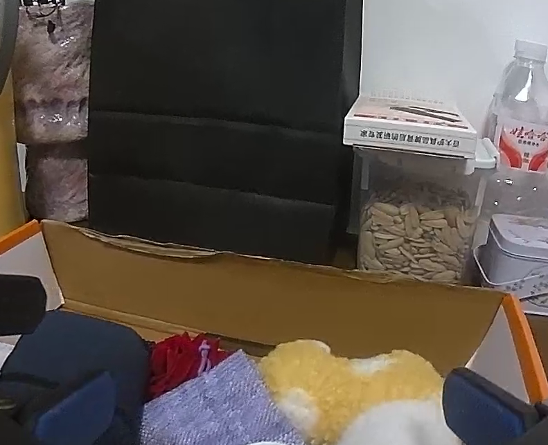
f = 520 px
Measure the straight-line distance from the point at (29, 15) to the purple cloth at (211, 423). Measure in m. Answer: approx 0.429 metres
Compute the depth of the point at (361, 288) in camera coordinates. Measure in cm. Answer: The depth is 30.2 centimetres.
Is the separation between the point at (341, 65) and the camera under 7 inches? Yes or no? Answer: no
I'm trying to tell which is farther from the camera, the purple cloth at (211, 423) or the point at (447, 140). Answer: My answer is the point at (447, 140).
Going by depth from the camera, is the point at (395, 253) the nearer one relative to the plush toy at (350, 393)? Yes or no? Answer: no
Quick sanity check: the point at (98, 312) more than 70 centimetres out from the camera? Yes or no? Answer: no
